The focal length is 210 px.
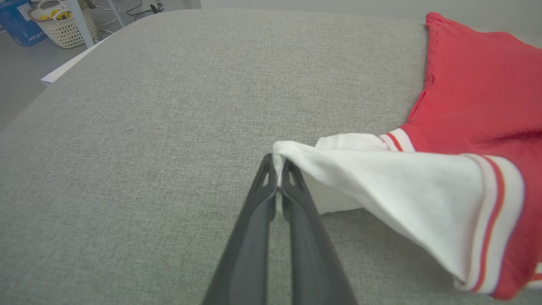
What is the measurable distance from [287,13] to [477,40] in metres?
0.261

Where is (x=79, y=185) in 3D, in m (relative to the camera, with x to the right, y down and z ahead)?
(-0.136, 0.028, 0.142)

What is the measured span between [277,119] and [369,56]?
141 millimetres

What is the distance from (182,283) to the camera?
0.369ft

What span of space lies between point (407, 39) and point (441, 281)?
269 millimetres

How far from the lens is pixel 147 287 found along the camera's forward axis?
4.38 inches

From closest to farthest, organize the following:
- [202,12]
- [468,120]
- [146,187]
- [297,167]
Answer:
[297,167], [146,187], [468,120], [202,12]

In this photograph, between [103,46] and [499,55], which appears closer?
[499,55]

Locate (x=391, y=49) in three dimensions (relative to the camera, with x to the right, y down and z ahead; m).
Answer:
(0.142, -0.114, 0.238)

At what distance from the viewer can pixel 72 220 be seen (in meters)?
0.129

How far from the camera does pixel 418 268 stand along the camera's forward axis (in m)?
0.113

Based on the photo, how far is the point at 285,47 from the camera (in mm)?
241

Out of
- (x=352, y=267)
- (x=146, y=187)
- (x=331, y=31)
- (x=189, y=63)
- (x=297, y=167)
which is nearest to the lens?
(x=297, y=167)

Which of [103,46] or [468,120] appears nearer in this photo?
[468,120]

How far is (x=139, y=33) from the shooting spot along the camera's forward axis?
0.293m

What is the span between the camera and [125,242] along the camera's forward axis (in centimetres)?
12.3

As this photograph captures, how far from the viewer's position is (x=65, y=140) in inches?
6.57

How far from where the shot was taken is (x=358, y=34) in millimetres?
264

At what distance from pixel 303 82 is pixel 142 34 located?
0.255 metres

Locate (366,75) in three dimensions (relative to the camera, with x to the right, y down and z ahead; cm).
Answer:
(9.7, -7.1, 20.6)

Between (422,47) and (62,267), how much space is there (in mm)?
386

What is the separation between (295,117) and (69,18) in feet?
4.325

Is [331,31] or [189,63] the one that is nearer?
[189,63]
